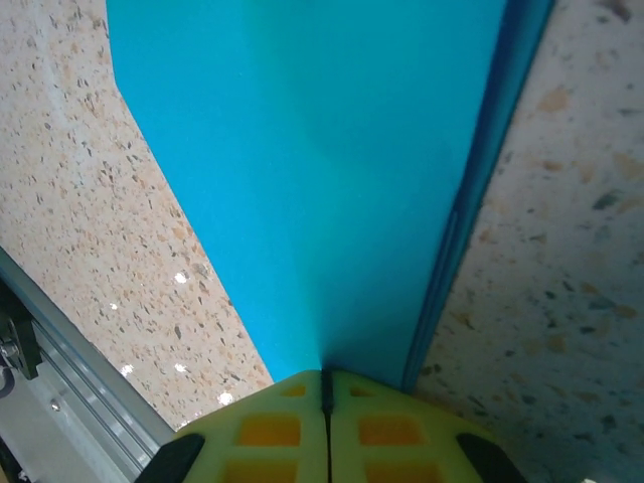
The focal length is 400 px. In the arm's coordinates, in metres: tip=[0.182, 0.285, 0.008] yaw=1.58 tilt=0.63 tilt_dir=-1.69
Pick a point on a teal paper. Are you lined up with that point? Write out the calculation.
Teal paper: pixel (307, 125)
Spot straight below the gripper: (334, 386)
Gap right in the image ~ -0.001 m
Gap up in the image ~ 0.060 m
Image right, in the arm's axes = (cos(yaw), sin(yaw)) = (cos(1.58), sin(1.58)) = (-0.009, 1.000)
Image up, in the arm's axes = (-sin(yaw), cos(yaw)) = (-1.000, -0.009)
Move = gap right * image right + gap up * image up = -0.001 * (-0.009, 1.000) + 0.060 * (-1.000, -0.009) = (-0.060, -0.002) m
New position = tip + move = (0.182, 0.285) + (-0.060, -0.002) = (0.122, 0.283) m
Distance to move = sqrt((-0.060)**2 + (-0.002)**2) = 0.060 m
Lined up (within 0.02 m)? 0.060 >= 0.02, so no
